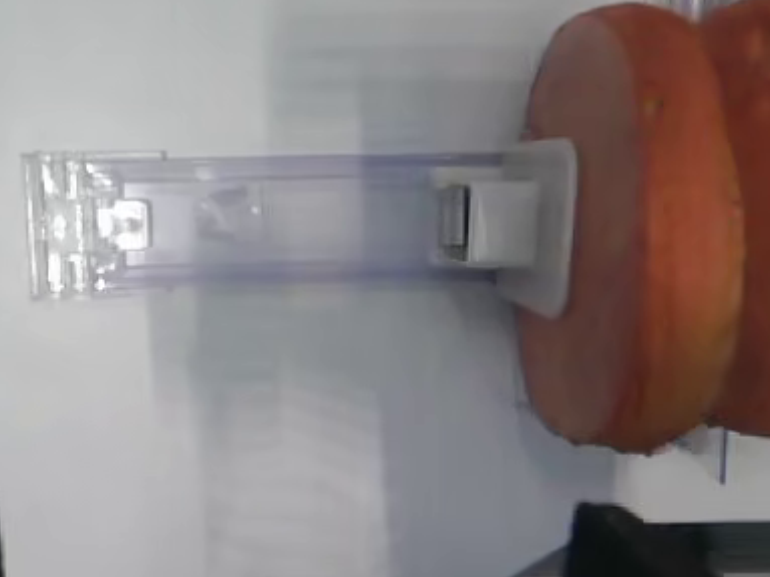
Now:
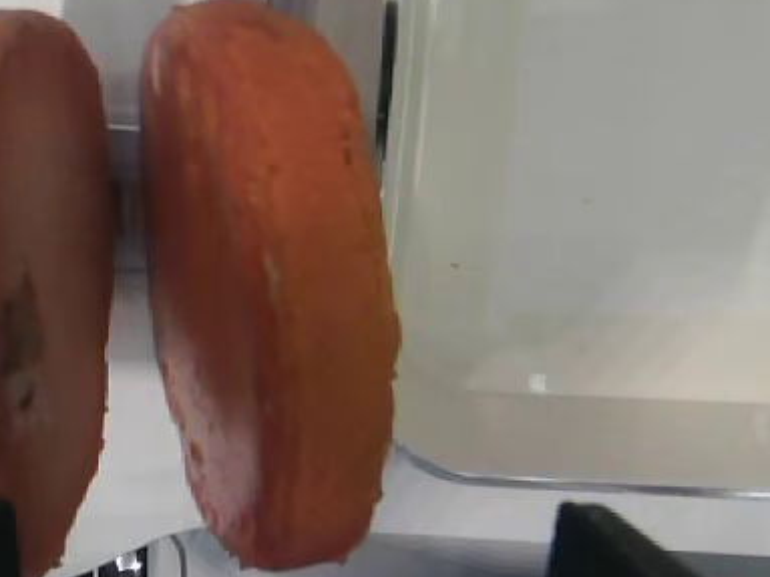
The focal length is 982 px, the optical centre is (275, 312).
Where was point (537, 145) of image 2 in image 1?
out of view
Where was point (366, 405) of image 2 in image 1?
out of view
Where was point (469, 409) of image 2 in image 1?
out of view
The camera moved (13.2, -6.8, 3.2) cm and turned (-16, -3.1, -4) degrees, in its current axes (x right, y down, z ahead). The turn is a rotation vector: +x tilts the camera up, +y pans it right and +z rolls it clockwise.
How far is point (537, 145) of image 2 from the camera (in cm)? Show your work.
In image 1: out of view, so can't triangulate
Depth by eye ≈ 20.8 cm
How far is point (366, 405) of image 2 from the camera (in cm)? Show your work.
In image 1: out of view, so can't triangulate
Depth by eye ≈ 12.8 cm
